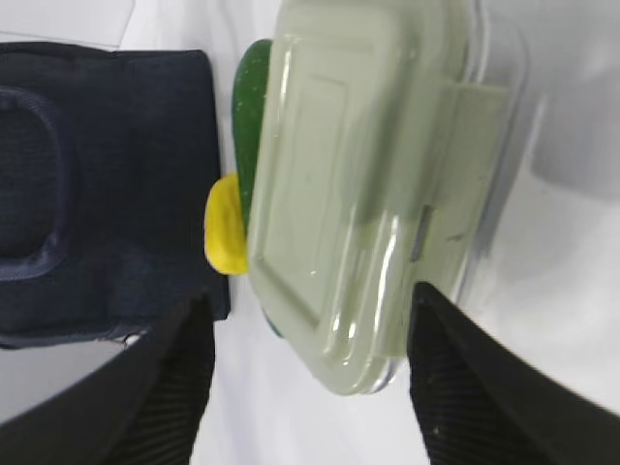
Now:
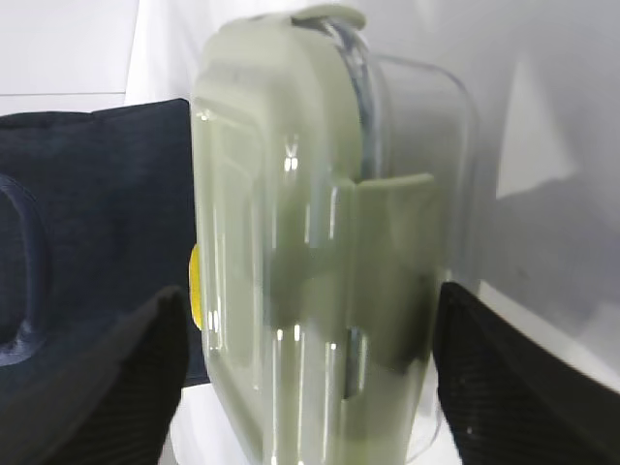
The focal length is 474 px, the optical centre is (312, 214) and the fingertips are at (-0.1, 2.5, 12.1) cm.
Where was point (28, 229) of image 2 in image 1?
[62, 148]
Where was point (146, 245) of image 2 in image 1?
[162, 182]
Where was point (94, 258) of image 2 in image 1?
[112, 188]
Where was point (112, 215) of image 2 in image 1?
[131, 150]
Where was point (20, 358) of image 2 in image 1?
[40, 272]
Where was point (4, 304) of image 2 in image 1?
[21, 222]
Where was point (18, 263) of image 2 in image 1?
[41, 184]
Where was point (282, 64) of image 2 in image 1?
out of view
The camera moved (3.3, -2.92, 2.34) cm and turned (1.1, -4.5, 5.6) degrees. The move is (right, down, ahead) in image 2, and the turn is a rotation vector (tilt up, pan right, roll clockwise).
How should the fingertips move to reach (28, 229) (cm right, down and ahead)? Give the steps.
Match in image 1: (62, 148)
Lens distortion: small
Corrected for the turn = (62, 148) rotated by (-1.1, 4.5, -5.6) degrees = (104, 181)
Shift in x = 104 - 28 = 76 px
Pixels from centre = 104 - 312 = -208 px
Depth = (focal length × move right - pixels from centre × move ahead) / shift = (474 × 3.3 - (-208) × 2.34) / 76 = (1564.2 - (-486.72)) / 76 = 2050.92 / 76 = 27.0 cm
Right of the camera ≈ -16.0 cm
Down from the camera ≈ 0.8 cm
Offset = (right, down, depth) - fingertips = (-16.0, 0.8, 27.0) - (-0.1, 2.5, 12.1) = (-15.9, -1.7, 14.9) cm
Between the fingers? no
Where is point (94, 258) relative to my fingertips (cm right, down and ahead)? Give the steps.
Match in image 1: (112, 188)
Lens distortion: small
Corrected for the turn = (112, 188) rotated by (-1.1, 4.5, -5.6) degrees = (153, 215)
Shift in x = 153 - 94 = 59 px
Pixels from centre = 153 - 312 = -159 px
Depth = (focal length × move right - pixels from centre × move ahead) / shift = (474 × 3.3 - (-159) × 2.34) / 59 = (1564.2 - (-372.06)) / 59 = 1936.26 / 59 = 32.8 cm
Right of the camera = (x - centre x) × depth / focal length = (94 - 312) × 32.8 / 474 = -15.1 cm
Down from the camera = (y - centre y) × depth / focal length = (258 - 214) × 32.8 / 474 = 3.0 cm
Offset = (right, down, depth) - fingertips = (-15.1, 3.0, 32.8) - (-0.1, 2.5, 12.1) = (-15.0, 0.5, 20.7) cm
Between the fingers? no
